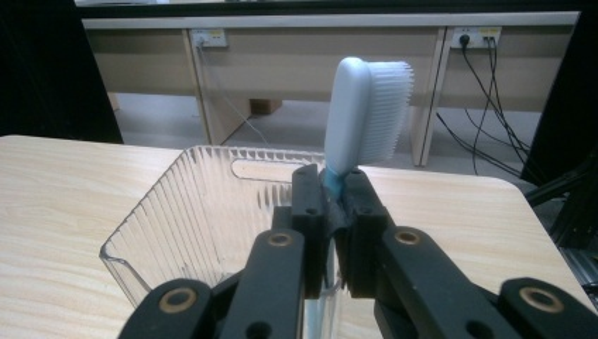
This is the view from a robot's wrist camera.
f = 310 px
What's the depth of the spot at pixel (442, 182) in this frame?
35.9 centimetres
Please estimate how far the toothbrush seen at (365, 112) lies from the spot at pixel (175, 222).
15.1 centimetres
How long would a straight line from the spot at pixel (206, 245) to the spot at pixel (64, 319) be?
12.1 centimetres
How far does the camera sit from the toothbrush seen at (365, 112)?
8.2 centimetres
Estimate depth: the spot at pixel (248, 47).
147.0 centimetres
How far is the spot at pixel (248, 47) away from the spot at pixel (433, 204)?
135.8 centimetres
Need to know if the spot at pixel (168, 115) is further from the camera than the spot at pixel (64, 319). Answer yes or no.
yes
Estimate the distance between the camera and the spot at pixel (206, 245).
22.5 centimetres
